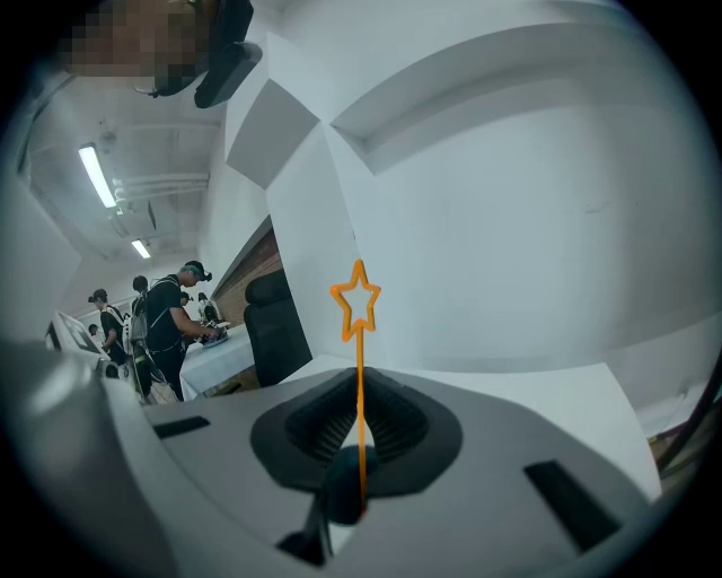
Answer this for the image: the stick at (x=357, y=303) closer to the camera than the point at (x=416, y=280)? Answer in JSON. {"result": true}
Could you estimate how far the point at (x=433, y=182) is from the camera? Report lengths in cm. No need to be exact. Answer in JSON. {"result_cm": 41}
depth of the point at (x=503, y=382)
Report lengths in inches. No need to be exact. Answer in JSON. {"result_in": 10}
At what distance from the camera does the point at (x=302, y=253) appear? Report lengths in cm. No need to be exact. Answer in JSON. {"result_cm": 54}
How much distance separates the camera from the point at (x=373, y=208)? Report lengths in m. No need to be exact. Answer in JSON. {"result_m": 0.47}
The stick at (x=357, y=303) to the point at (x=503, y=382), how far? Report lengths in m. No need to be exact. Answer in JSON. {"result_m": 0.38}
